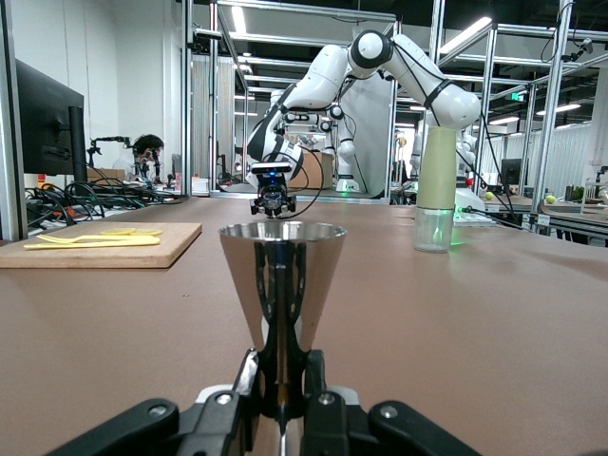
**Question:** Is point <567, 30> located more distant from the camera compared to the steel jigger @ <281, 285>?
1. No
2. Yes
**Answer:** 2

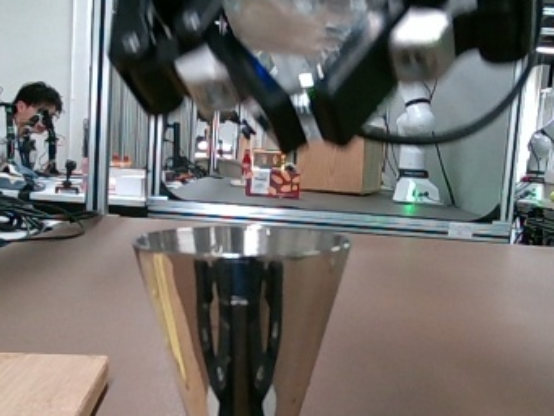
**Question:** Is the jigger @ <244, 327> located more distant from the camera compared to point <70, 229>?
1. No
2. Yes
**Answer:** 1

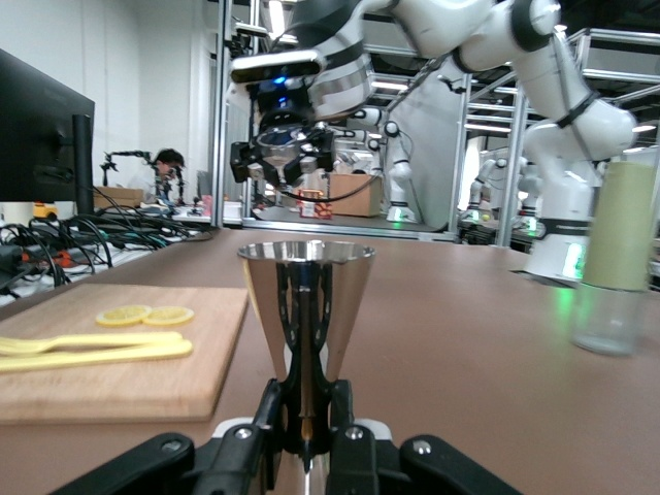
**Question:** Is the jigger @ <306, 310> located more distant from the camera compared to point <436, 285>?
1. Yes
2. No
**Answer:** 2

